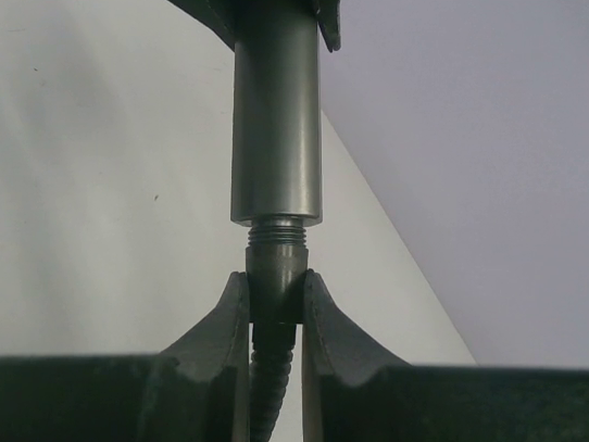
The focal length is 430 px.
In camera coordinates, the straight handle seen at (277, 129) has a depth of 0.143 m.
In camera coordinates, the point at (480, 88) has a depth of 0.621 m.
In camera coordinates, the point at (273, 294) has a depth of 0.133 m.
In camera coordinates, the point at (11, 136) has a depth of 0.306 m.
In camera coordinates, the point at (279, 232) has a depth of 0.138 m.
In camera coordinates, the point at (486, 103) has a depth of 0.619 m.
